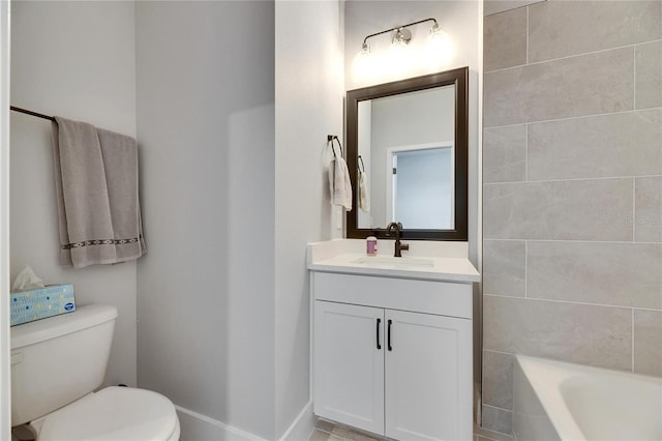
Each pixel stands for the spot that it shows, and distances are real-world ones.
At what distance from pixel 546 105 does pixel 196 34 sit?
173cm

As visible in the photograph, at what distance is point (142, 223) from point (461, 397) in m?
1.75

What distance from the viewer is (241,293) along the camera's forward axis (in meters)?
1.24

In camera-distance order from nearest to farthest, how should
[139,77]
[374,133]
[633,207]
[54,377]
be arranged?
[54,377] → [633,207] → [139,77] → [374,133]

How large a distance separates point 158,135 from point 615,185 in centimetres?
220

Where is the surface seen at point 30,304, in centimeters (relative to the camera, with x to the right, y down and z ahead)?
(-111, 31, 103)

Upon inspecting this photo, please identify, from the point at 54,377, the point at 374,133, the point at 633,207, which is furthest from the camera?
the point at 374,133

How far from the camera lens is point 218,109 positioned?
1.29 metres

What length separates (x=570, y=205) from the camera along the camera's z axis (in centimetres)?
133

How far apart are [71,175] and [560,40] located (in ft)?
7.59

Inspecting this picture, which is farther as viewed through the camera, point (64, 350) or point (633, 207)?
point (633, 207)

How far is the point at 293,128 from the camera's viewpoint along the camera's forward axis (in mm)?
1295

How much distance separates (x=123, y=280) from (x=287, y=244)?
94 cm

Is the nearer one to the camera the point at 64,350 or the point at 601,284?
the point at 64,350

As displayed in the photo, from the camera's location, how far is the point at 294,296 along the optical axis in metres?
1.31

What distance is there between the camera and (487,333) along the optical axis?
1.47 meters

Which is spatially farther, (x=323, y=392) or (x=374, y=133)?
(x=374, y=133)

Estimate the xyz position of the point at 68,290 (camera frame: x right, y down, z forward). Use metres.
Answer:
(-1.08, 0.29, 1.16)

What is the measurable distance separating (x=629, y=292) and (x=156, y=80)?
247 centimetres

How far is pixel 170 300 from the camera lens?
56.0 inches

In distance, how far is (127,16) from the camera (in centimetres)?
148

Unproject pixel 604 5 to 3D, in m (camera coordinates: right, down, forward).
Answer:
(1.26, -0.99, 1.29)

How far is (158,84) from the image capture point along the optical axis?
57.2 inches
